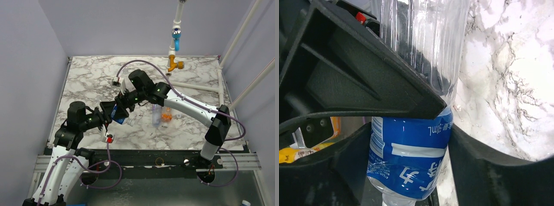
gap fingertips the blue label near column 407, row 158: 4.0 cm
